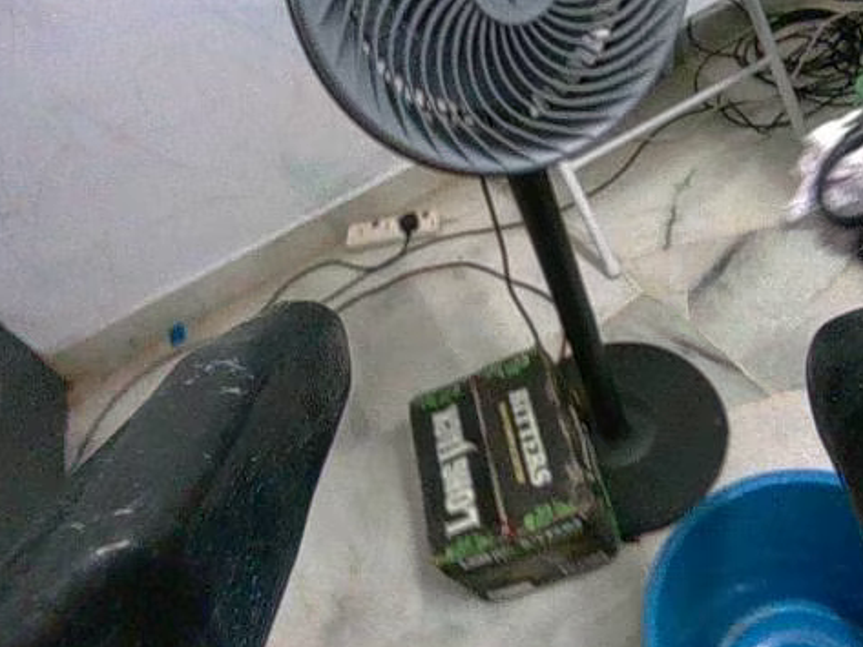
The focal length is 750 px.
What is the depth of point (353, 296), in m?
1.276
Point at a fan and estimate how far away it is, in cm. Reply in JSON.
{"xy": [484, 10], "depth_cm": 44.9}
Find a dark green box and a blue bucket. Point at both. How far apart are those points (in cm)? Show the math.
Dark green box: at (513, 492), depth ≈ 81.9 cm
Blue bucket: at (776, 640), depth ≈ 78.6 cm
Gap in the image plane ≈ 31.7 cm
Depth gap = 81.9 - 78.6 = 3.3 cm
Distance = sqrt(gap in the image plane^2 + depth gap^2) = sqrt(31.7^2 + 3.3^2) = 31.9 cm
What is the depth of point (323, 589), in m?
0.954
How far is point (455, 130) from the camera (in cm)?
48.3
